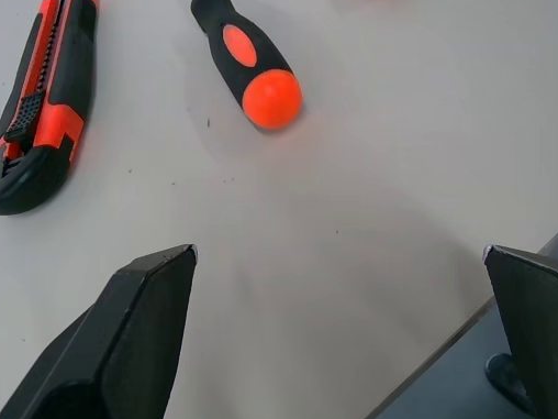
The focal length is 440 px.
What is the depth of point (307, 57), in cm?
16.7
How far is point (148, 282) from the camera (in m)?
0.074
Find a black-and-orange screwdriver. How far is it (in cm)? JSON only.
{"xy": [260, 80], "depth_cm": 14.5}
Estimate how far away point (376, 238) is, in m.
0.129
